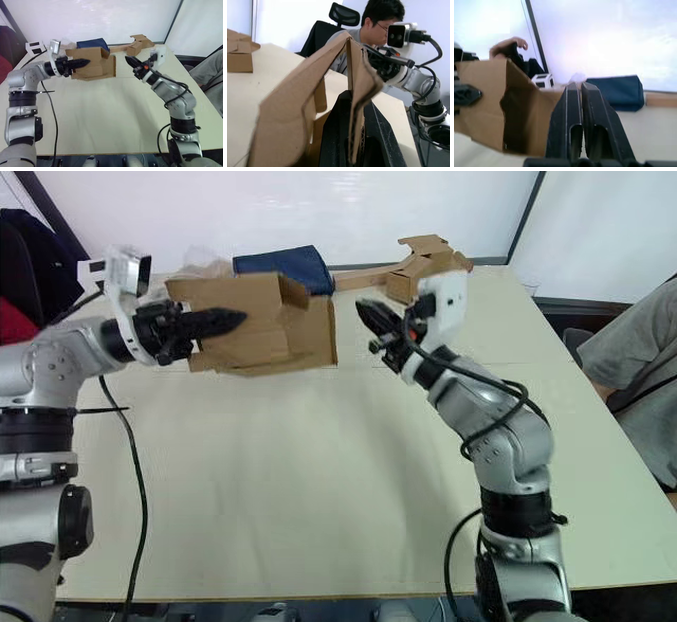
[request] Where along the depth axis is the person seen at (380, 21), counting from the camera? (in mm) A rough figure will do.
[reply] 759
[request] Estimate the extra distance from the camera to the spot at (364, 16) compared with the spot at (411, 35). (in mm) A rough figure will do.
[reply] 576
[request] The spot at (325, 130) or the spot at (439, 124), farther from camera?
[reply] spot at (439, 124)
